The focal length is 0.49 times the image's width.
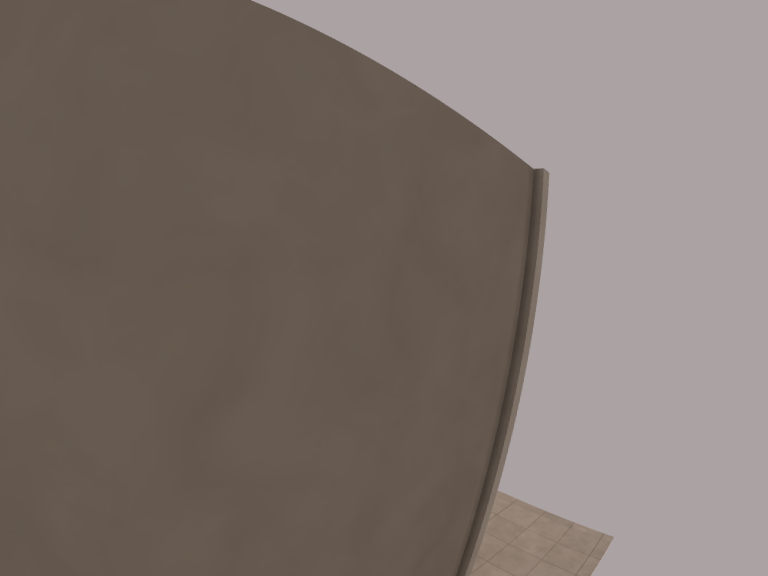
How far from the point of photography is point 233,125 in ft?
2.162

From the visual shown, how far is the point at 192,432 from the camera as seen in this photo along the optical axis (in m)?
0.663

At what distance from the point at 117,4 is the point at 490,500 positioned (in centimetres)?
206.8

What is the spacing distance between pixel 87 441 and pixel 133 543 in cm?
27.2

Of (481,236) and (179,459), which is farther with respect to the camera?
(481,236)

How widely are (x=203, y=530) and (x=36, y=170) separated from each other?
0.814m

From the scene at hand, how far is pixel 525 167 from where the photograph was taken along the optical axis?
4.690ft

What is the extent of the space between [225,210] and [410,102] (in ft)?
1.979

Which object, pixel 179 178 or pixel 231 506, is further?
pixel 231 506

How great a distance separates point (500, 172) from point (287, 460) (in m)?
1.168

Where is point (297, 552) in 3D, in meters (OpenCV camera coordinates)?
(-0.242, 0.740, 0.860)

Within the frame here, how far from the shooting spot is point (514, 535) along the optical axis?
7.926ft

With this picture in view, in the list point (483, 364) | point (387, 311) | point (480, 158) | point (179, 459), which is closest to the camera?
point (179, 459)

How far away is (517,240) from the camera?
1.424m

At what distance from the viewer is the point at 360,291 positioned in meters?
0.922

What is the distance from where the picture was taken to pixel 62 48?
398mm

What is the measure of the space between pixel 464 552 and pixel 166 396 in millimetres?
1615

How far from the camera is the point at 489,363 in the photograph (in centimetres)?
137.5

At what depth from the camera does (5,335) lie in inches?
15.98

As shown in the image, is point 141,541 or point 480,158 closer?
point 141,541

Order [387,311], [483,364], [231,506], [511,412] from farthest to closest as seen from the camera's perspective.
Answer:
[511,412] > [483,364] > [387,311] > [231,506]

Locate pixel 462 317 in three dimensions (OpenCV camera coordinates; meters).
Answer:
(0.257, 0.097, 1.220)

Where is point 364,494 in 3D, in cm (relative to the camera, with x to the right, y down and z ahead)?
(-5.8, 61.3, 100.8)
